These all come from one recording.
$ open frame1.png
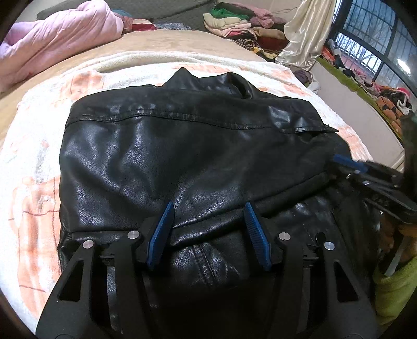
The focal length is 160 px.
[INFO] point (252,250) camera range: 11.7 centimeters
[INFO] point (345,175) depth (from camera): 14.0 centimeters
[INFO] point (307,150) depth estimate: 19.1 centimeters
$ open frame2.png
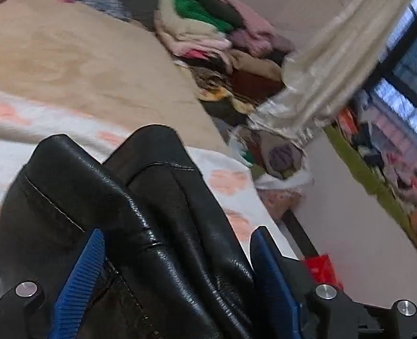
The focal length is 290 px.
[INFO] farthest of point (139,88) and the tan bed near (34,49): point (139,88)
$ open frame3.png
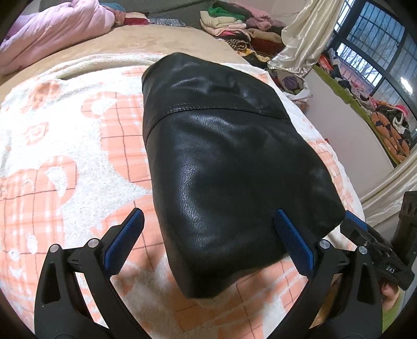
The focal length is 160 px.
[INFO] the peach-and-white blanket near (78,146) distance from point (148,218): 15.1 centimeters
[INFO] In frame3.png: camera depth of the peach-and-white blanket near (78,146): 17.8 centimeters
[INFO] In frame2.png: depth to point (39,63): 62.3 centimeters
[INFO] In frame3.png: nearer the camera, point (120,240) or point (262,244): point (120,240)
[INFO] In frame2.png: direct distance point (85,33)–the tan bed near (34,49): 38.0 centimeters
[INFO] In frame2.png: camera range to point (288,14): 224.9 centimeters
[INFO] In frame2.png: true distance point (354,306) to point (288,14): 266.5 centimeters
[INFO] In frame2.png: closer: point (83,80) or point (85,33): point (83,80)
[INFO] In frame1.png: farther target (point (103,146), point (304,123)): point (304,123)
